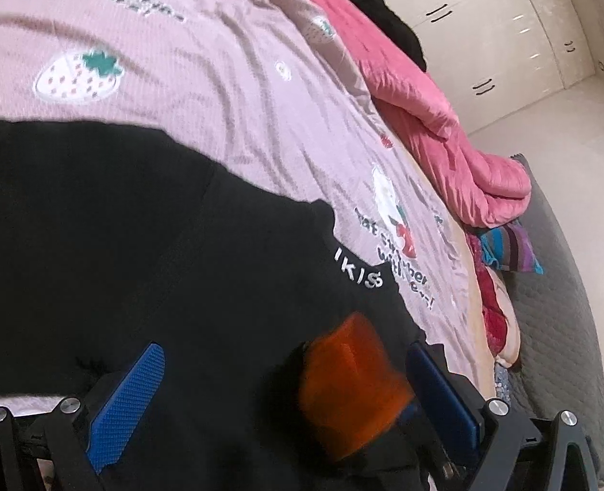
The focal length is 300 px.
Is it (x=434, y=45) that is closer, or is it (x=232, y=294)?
(x=232, y=294)

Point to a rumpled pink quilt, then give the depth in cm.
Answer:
(442, 135), 91.4 cm

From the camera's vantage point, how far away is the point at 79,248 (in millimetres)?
108

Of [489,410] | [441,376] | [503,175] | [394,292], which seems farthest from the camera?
[503,175]

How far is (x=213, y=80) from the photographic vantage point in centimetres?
24.3

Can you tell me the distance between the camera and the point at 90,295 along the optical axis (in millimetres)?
104

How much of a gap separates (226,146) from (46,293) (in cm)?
18.4

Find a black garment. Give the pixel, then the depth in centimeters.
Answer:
(101, 255), 11.6 centimeters

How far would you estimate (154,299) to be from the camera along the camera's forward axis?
13.1 centimetres

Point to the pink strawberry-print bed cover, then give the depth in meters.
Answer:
[197, 101], 0.220 meters

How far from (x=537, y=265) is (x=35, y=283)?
5.468 ft

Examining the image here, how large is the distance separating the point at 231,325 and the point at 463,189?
1172mm

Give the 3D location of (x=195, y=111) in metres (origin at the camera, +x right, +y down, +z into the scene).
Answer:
(-0.086, -0.111, 0.215)

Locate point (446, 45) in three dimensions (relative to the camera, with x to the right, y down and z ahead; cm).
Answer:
(124.4, -169.4, 186.0)

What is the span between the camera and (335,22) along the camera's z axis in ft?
1.806

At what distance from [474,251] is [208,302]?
54.64 inches

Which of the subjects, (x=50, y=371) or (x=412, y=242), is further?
(x=412, y=242)

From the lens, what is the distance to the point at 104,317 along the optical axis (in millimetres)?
104

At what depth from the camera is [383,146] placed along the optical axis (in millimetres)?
608

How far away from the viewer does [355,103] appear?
575mm
